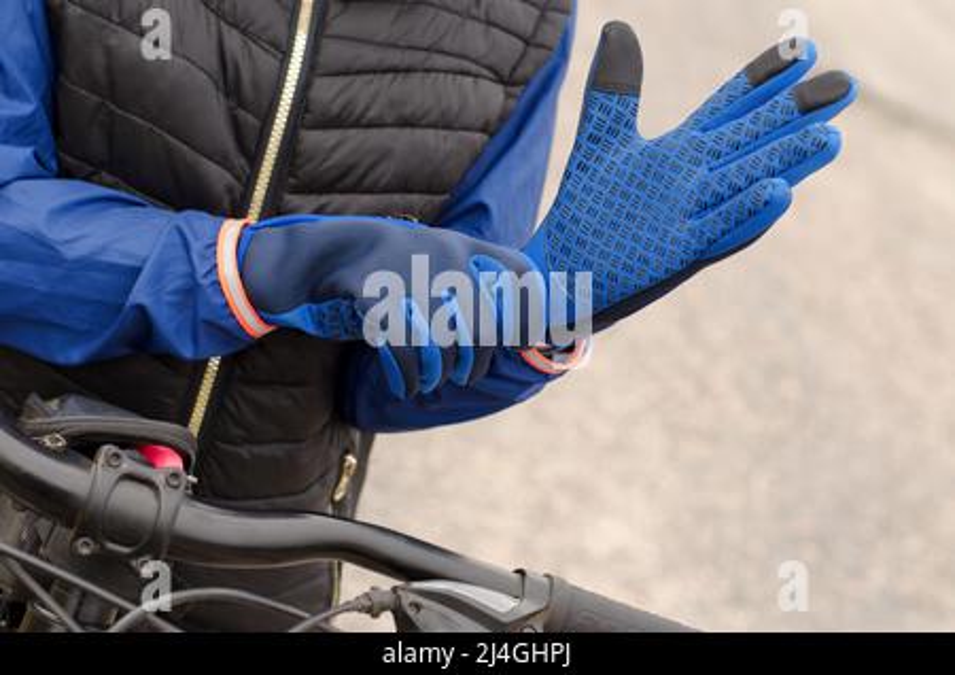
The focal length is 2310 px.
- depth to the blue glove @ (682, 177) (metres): 1.47
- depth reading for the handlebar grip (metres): 1.27
